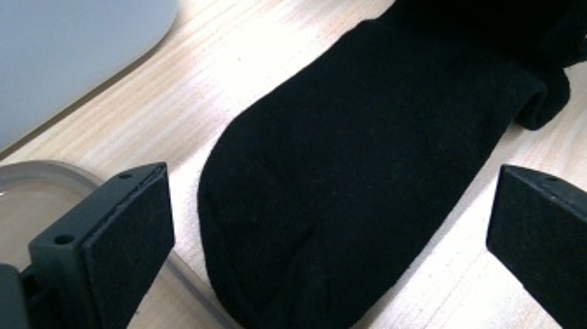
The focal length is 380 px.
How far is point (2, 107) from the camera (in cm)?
11.6
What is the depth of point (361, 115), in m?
0.149
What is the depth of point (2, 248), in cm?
12.2
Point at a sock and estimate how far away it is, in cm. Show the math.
Location: (347, 161)
Edge pixels: (311, 64), (455, 201)
Size in the image = √((455 - 311)² + (201 - 64)²) = 199 px
Real size ≈ 8.0 cm
Depth = focal length · real size / size in the image = 380 · 8.0 / 199 = 15.3 cm
